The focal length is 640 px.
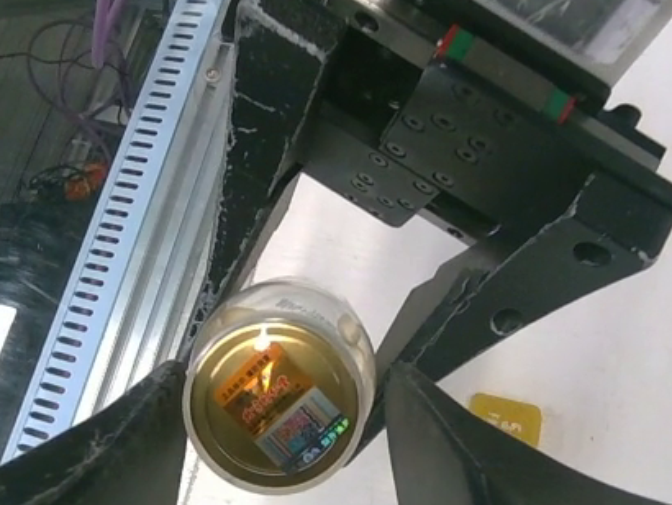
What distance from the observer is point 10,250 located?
1.461 feet

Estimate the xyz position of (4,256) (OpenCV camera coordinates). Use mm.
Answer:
(-239, 3, 443)

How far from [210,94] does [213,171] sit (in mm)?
65

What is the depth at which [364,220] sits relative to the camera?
1.441 ft

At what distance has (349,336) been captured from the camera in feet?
0.485

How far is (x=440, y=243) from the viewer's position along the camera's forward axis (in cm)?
43.0

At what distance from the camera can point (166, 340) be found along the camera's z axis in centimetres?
41.8

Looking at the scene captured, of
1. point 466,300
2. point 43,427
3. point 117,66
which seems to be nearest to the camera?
point 466,300

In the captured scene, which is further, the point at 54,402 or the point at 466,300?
the point at 54,402

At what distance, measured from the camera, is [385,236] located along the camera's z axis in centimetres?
43.4

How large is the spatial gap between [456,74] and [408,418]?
69 mm

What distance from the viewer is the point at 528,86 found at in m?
0.133

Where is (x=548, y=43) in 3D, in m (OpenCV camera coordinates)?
(0.042, -0.041, 0.133)

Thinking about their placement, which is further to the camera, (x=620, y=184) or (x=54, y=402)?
(x=54, y=402)

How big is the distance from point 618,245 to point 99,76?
18.04 inches

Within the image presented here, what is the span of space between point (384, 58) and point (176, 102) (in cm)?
36.0

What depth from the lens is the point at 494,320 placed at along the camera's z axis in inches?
6.49

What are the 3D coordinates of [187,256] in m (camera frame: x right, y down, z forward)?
(-0.103, 0.003, 0.438)

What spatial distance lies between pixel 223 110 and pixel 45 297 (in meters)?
0.187

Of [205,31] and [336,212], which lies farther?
[205,31]

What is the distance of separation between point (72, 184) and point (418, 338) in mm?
369

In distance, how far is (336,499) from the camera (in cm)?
37.6

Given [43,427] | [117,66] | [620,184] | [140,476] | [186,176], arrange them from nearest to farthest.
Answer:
[140,476], [620,184], [43,427], [186,176], [117,66]
